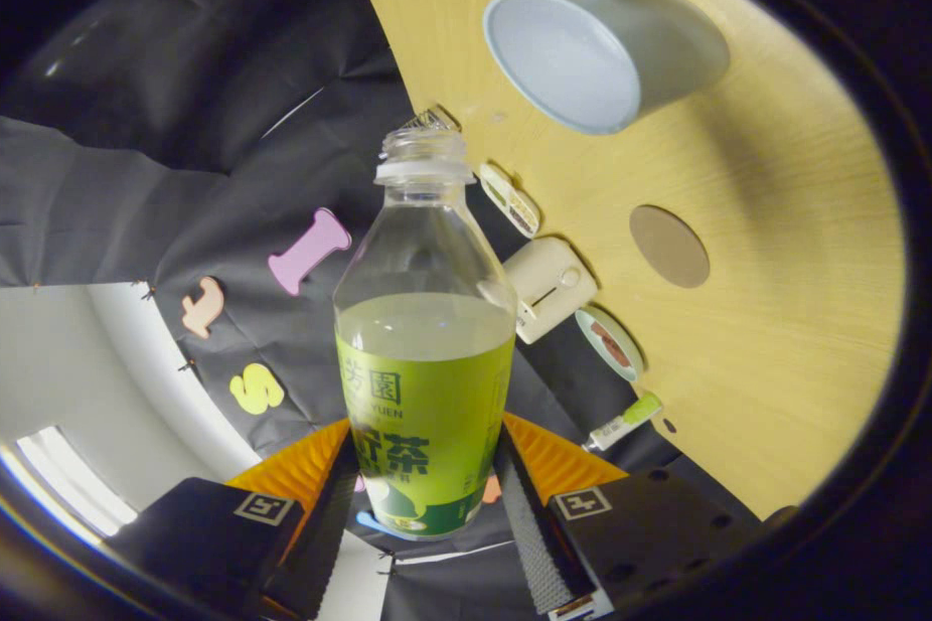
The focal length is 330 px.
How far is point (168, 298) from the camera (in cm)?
105.3
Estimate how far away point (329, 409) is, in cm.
96.6
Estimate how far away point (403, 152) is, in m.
0.099
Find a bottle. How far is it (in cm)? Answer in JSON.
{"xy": [426, 300], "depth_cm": 9.1}
